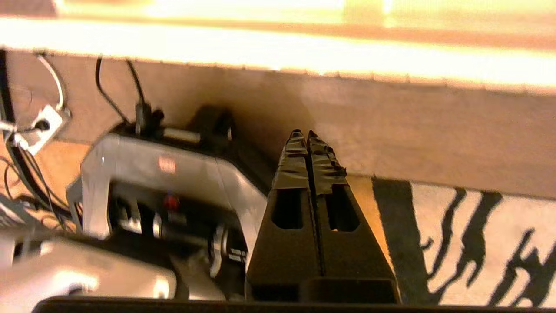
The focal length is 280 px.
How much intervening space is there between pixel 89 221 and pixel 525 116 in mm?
930

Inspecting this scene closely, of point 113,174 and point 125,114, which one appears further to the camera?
point 125,114

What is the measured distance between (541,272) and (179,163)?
33.38 inches

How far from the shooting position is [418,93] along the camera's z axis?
553 millimetres

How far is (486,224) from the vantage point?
63.8cm

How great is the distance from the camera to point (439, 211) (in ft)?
2.159

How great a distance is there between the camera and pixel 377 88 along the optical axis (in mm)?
570

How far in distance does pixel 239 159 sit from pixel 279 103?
0.749 feet

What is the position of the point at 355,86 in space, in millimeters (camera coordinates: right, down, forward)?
(158, -149, 580)

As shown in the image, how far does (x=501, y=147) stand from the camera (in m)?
0.556

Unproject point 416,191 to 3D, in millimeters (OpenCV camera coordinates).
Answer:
(319, 79, 651)

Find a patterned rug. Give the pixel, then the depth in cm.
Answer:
[477,243], 66.8 cm

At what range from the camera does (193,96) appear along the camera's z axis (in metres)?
0.700

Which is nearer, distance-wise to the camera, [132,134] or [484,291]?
[132,134]

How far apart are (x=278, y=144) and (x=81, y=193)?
468 mm

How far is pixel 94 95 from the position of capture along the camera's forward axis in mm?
789

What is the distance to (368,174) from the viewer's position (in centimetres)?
66.4
